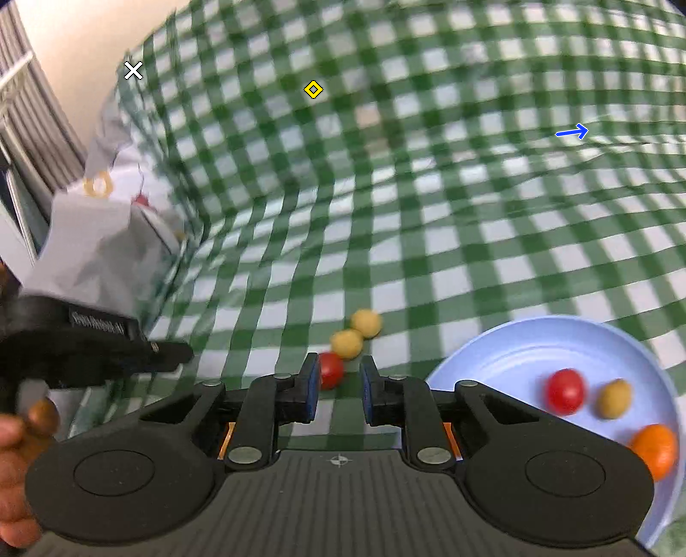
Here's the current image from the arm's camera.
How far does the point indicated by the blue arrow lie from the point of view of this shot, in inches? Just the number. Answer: 14.0
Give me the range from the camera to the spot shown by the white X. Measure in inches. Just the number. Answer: 16.1
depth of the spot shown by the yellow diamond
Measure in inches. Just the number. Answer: 16.1
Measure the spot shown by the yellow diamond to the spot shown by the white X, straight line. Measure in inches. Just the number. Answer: 14.6
